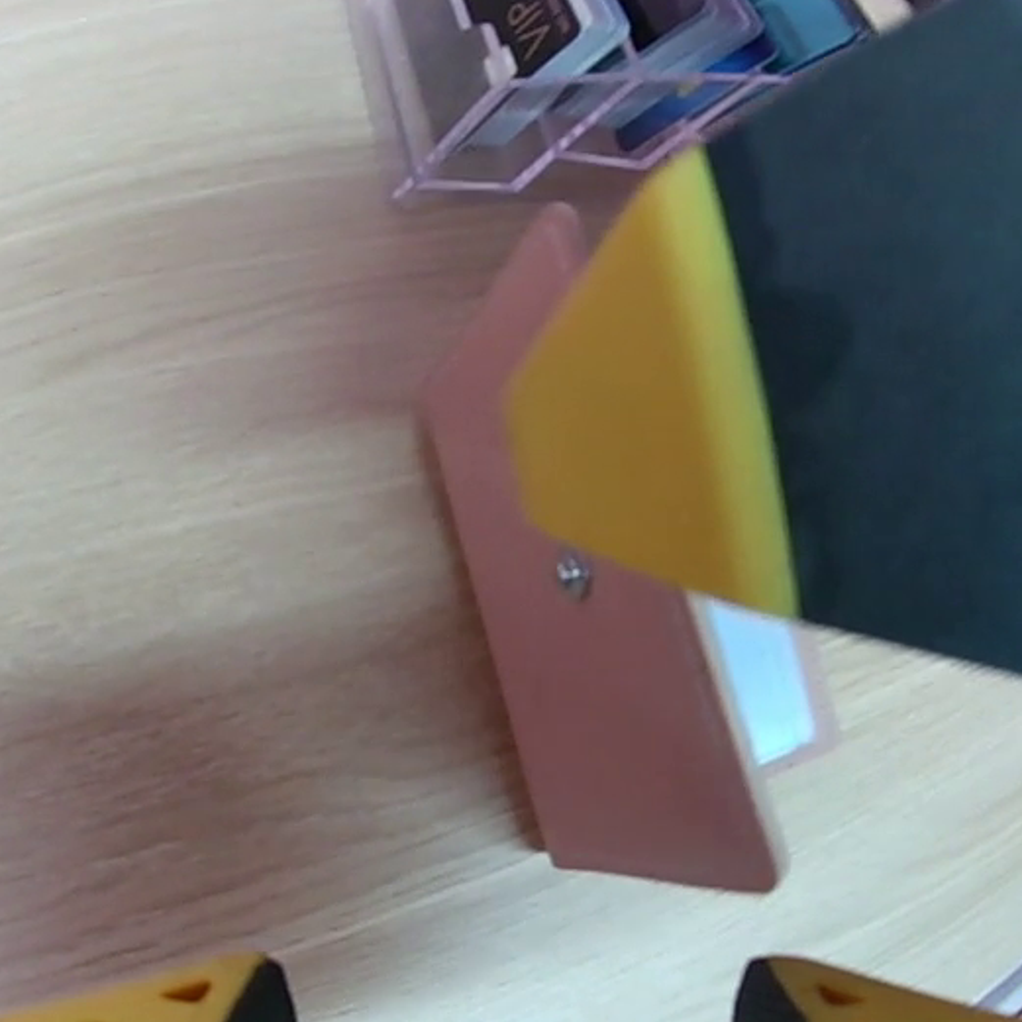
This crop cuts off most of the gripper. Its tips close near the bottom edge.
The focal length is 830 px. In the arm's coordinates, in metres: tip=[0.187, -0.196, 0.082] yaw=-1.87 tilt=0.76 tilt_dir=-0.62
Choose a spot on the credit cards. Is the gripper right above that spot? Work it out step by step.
Credit cards: pixel (536, 38)
Going straight down, the gripper lands at: (398, 906)
Gap right in the picture ≈ 0.014 m
Gap up in the picture ≈ 0.194 m
Picture right, in the arm's axes = (cos(yaw), sin(yaw)) = (cos(-1.87), sin(-1.87)) = (-0.295, -0.956)
Picture up, in the arm's axes = (-sin(yaw), cos(yaw)) = (0.956, -0.295)
Move = gap right × picture right + gap up × picture up = 0.014 × (-0.295, -0.956) + 0.194 × (0.956, -0.295) = (0.181, -0.071) m
Target = tip + move = (0.187, -0.196) + (0.181, -0.071) = (0.368, -0.267) m
Distance to move = √(0.181² + (-0.071)²) = 0.194 m
Lined up (within 0.02 m)? 0.194 ≥ 0.02, so no
